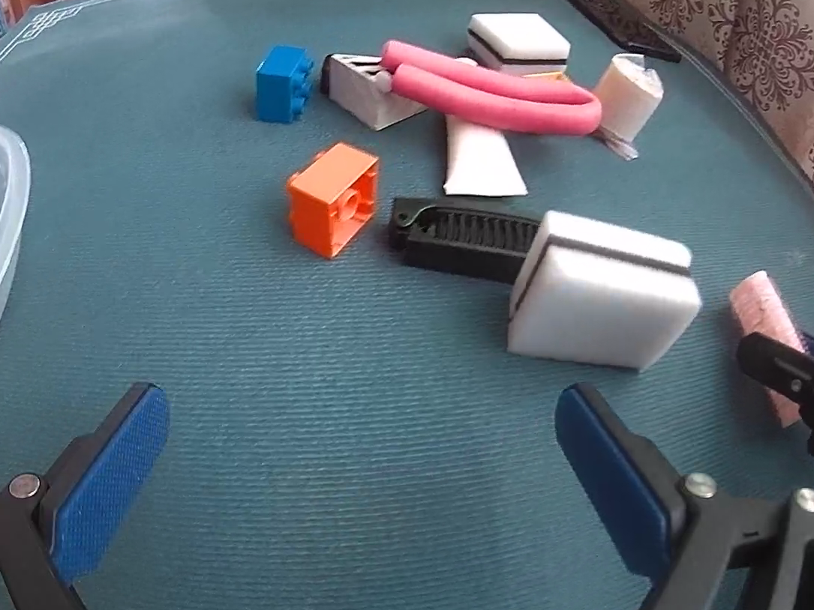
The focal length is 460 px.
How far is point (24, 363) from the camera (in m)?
0.141
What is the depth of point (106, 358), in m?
0.147
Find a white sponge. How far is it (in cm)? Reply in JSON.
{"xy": [596, 294], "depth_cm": 12.5}
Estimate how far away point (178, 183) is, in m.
0.207
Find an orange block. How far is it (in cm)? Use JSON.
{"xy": [330, 196], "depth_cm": 16.0}
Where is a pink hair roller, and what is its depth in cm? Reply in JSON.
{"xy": [488, 98], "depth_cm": 20.2}
